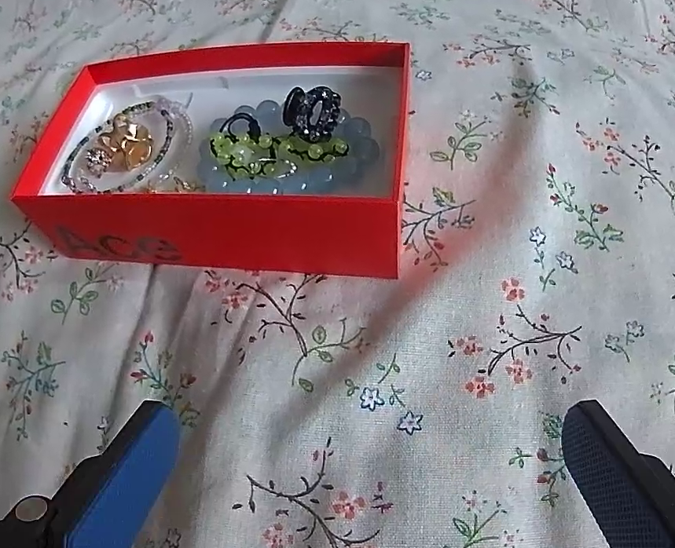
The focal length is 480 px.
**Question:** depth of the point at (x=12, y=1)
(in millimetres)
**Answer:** about 406 mm

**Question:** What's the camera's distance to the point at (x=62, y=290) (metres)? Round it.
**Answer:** about 0.23 m

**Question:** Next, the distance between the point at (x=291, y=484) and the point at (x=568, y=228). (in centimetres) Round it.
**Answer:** about 17 cm

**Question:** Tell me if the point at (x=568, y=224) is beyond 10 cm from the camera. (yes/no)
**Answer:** yes

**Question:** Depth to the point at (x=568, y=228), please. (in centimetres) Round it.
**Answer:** about 22 cm

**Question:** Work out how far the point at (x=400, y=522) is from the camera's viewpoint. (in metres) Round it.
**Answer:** about 0.16 m

